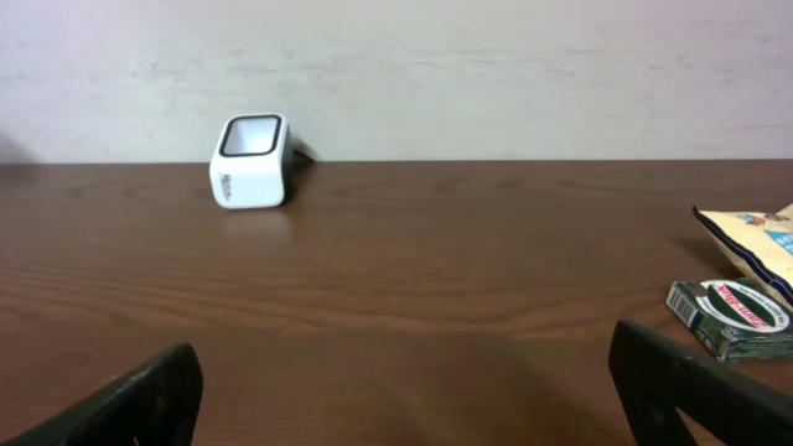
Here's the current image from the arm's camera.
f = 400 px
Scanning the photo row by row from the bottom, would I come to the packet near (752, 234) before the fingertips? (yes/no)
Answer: No.
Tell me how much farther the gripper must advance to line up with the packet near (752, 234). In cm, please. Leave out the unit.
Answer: 23.0
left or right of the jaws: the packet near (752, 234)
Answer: right
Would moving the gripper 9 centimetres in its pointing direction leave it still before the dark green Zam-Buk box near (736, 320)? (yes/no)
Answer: Yes.
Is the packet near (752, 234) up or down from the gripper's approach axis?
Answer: down
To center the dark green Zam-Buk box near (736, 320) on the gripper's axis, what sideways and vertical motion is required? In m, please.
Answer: 0.244 to the right; 0.111 down
